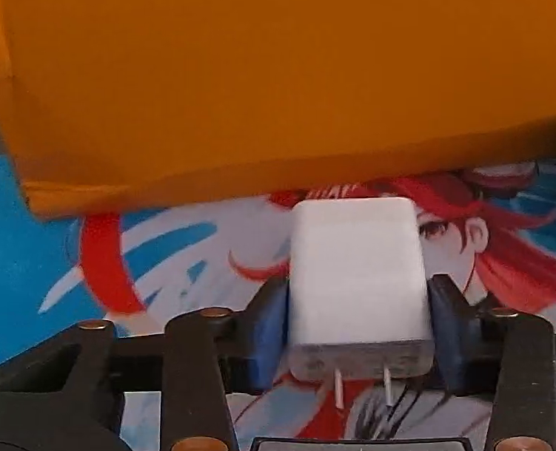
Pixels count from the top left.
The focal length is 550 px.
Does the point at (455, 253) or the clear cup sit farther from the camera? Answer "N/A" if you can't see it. N/A
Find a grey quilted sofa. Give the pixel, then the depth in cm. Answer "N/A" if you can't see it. N/A
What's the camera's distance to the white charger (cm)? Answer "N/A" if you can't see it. 13.2 cm.
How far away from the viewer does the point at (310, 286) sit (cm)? 13.3 cm.
